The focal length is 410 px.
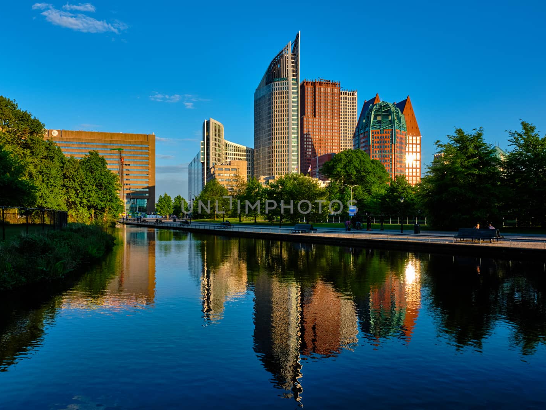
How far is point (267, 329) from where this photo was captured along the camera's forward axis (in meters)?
11.5

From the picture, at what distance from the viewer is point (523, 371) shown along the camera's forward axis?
8483 mm

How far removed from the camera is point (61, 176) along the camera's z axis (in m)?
55.8

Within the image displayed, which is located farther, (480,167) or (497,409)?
(480,167)

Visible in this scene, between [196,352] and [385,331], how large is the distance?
5299mm

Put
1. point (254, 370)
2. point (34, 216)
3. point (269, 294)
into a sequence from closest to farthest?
point (254, 370), point (269, 294), point (34, 216)

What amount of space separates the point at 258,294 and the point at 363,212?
66350mm

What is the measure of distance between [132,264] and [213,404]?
68.2 feet

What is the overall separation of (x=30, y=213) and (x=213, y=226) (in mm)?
40690

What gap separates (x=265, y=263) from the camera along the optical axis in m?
26.4

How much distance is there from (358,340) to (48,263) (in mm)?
16501

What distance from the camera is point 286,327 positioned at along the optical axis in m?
11.7

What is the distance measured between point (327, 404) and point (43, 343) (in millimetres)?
7370

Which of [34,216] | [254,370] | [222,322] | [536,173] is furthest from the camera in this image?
[536,173]

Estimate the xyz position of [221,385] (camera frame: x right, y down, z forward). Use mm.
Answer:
(-986, 3460, 7762)

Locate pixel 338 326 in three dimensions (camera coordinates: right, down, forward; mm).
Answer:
(1919, 3518, 11812)

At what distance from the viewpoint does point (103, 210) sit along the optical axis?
236 feet

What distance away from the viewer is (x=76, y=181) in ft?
211

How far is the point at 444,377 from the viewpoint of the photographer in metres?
8.14

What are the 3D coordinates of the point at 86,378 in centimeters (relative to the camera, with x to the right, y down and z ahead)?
(-371, 345, 803)

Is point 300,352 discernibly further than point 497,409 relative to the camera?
Yes

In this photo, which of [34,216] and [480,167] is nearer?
[34,216]

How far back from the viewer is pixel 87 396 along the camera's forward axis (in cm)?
726
